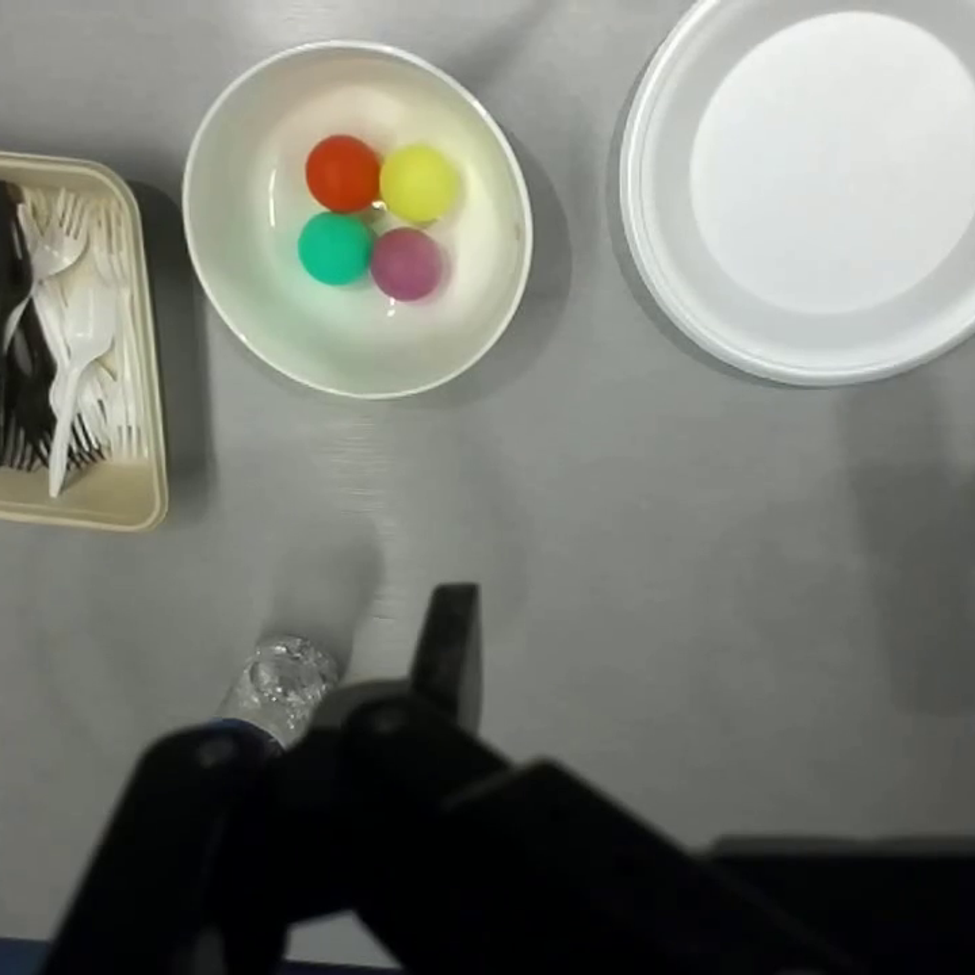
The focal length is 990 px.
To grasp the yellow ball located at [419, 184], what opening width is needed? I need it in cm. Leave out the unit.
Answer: 4.3
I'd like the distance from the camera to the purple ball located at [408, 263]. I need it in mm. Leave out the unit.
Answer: 530
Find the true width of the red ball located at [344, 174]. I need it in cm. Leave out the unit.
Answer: 3.8
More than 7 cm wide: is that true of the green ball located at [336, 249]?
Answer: No.
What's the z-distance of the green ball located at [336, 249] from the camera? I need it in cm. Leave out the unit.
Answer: 52.9
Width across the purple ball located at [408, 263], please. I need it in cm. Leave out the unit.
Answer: 4.1
